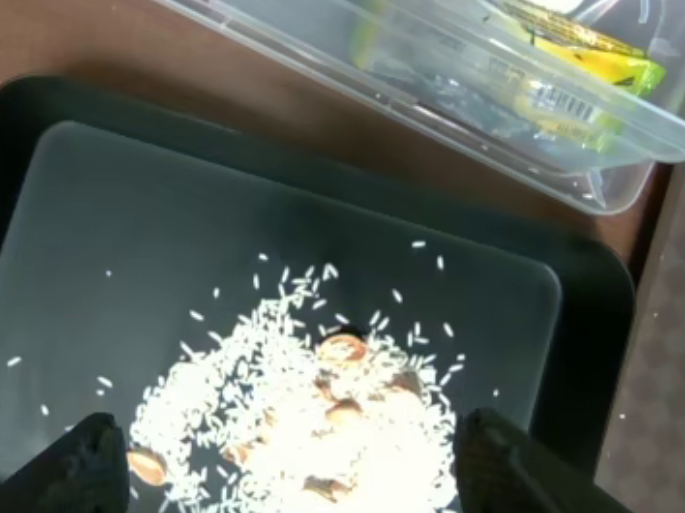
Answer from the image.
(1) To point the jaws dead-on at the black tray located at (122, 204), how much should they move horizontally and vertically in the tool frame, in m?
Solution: 0.072 meters left, 0.044 meters down
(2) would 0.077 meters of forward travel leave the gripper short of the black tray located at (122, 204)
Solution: yes
